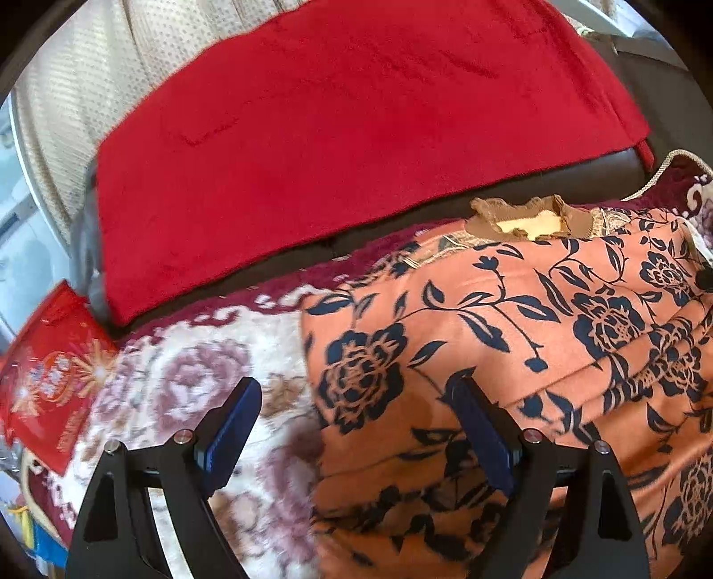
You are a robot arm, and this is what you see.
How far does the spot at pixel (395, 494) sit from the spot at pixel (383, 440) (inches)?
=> About 1.2 inches.
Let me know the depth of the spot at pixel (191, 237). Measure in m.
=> About 0.398 metres.
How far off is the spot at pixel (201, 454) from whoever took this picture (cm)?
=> About 6.3 centimetres.
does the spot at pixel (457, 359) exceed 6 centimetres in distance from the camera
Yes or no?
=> Yes.
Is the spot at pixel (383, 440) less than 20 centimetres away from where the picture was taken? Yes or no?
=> Yes.
